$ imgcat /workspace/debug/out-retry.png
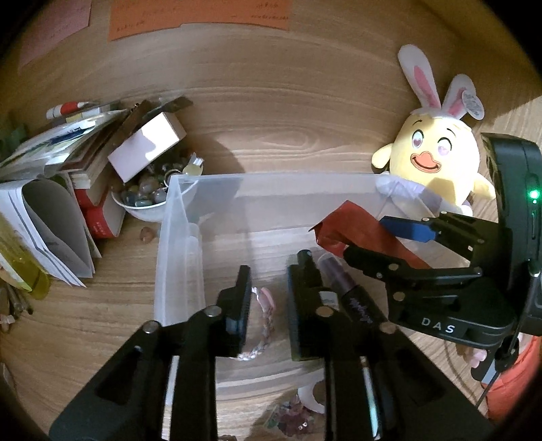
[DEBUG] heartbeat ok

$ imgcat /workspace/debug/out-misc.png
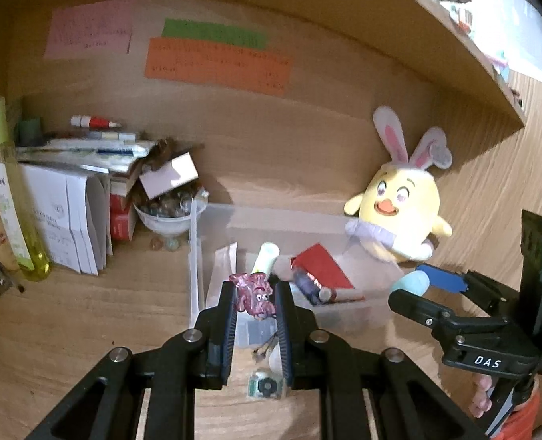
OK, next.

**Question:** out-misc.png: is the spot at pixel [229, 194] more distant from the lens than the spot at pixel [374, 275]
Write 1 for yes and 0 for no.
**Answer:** 1

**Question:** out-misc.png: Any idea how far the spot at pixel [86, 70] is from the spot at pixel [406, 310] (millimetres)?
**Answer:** 461mm.

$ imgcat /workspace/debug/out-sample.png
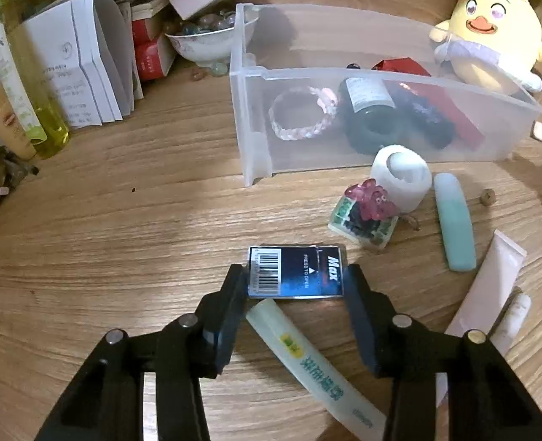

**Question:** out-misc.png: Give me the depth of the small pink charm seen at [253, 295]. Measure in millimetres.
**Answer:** 124mm.

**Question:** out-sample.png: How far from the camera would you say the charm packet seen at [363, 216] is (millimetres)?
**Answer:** 129mm.

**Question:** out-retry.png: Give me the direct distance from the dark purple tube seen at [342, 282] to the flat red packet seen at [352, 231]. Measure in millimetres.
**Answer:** 47mm.

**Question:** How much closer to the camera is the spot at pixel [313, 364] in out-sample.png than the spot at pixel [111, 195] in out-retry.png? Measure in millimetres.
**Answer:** 77mm.

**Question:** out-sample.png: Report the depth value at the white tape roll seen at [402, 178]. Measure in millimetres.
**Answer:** 140mm.

